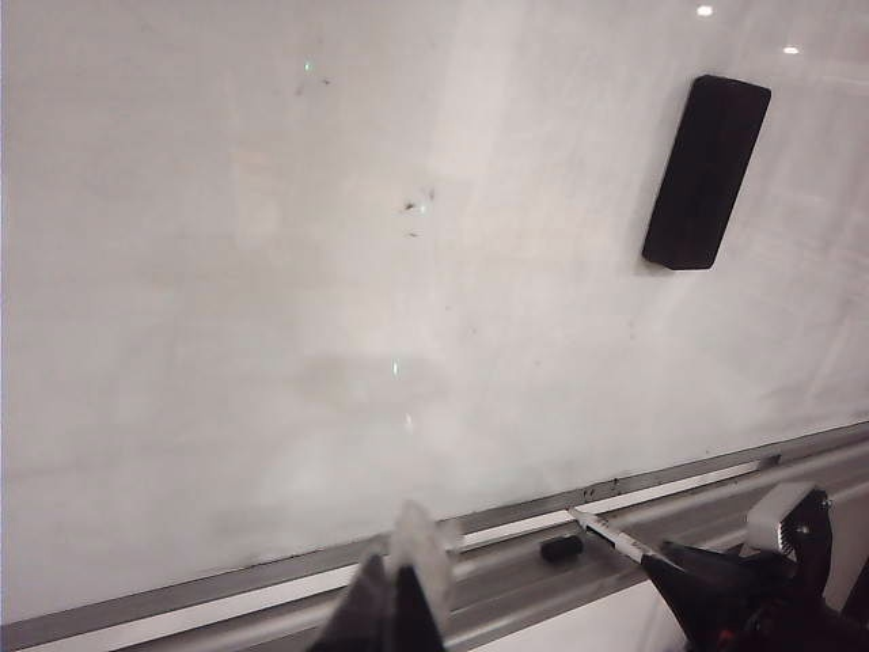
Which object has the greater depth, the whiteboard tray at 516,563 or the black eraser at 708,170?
The whiteboard tray

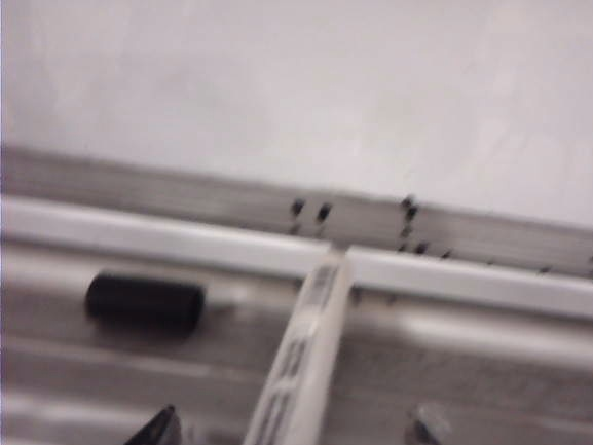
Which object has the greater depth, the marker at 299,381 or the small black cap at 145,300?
The small black cap

